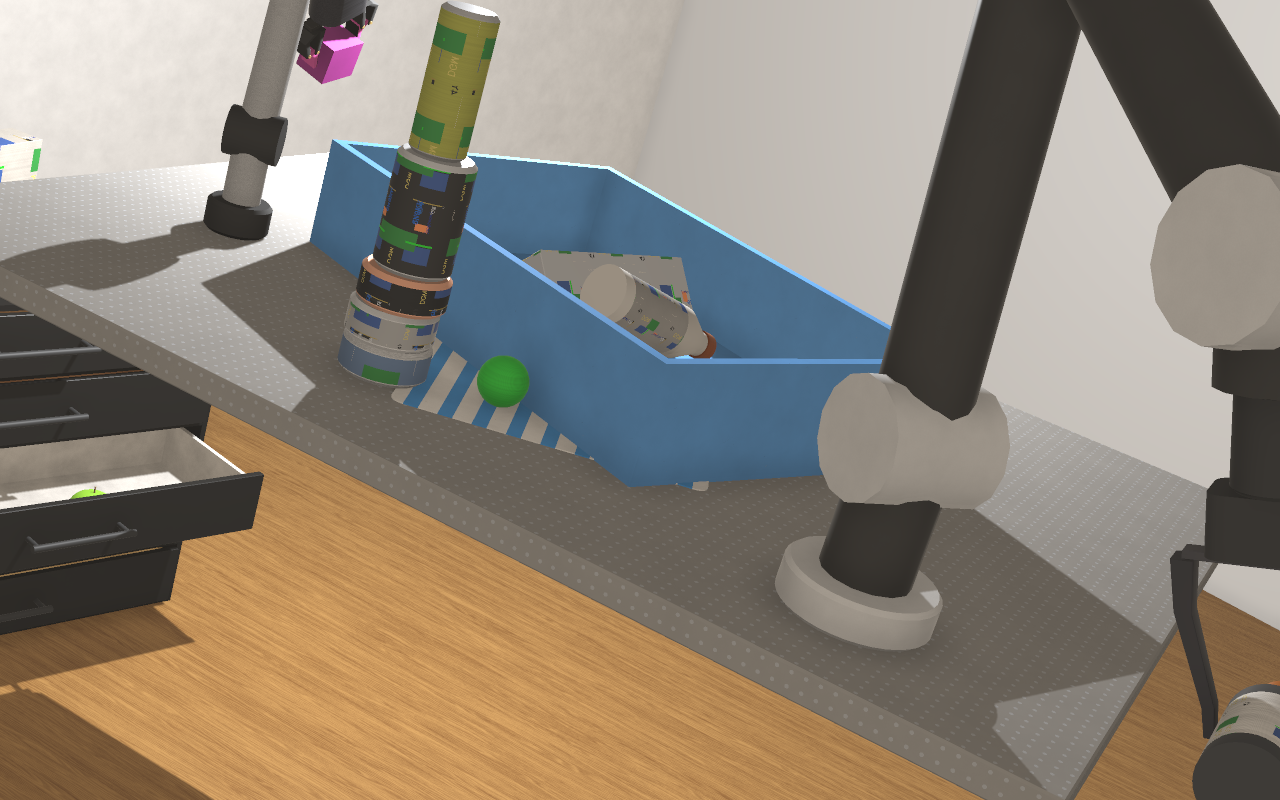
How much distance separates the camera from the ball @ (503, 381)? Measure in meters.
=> 1.59
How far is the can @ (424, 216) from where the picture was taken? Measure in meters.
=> 1.53
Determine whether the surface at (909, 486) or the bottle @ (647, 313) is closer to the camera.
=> surface at (909, 486)
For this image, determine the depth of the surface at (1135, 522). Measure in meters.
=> 1.83
